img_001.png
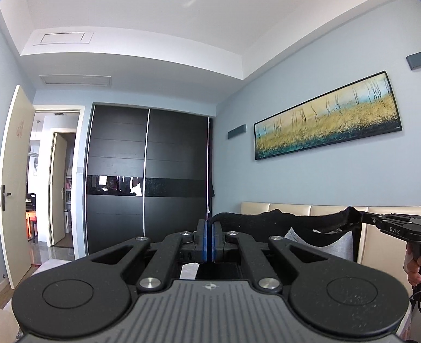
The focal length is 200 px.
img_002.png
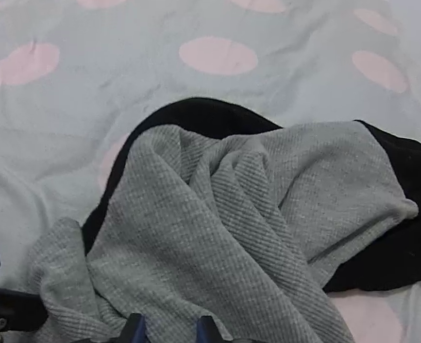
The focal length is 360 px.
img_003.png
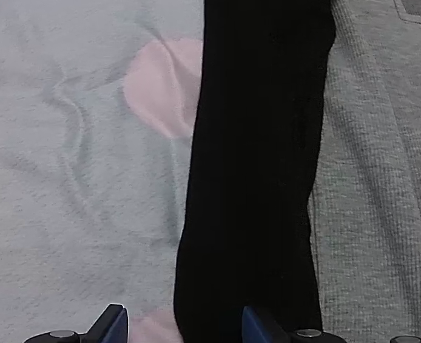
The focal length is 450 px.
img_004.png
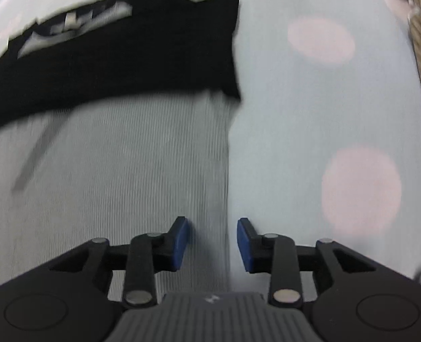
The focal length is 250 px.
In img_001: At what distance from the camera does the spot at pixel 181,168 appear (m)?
2.77 m or so.
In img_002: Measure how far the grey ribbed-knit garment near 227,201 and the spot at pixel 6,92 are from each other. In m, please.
Somewhere around 0.23 m.
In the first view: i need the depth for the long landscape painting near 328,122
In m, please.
1.26 m, roughly.
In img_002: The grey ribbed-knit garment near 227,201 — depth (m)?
I'd say 0.17 m.
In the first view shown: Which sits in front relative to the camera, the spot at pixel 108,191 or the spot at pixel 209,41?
Going with the spot at pixel 209,41.
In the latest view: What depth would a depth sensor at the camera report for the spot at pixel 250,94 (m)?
Somewhere near 0.19 m.
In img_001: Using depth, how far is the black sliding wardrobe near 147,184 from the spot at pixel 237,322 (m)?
The distance is about 2.65 m.
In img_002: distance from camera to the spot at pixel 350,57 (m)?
Depth: 0.38 m.
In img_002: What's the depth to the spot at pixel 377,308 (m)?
0.20 m, roughly.
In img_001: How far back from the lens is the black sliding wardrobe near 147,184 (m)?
The depth is 2.55 m.
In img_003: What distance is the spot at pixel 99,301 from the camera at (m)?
0.19 m from the camera.
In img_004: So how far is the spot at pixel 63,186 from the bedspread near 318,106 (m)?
Just about 0.22 m.
